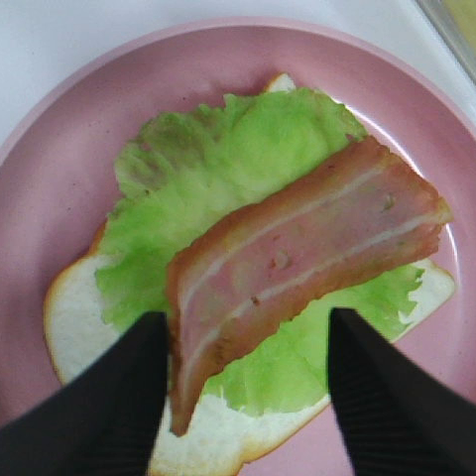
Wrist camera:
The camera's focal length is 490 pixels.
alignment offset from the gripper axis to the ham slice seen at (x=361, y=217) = 42 mm to the right, 10 mm up
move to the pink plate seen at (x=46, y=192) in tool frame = 72 mm to the left, 17 mm up, 70 mm forward
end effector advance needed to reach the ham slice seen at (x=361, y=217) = 61 mm
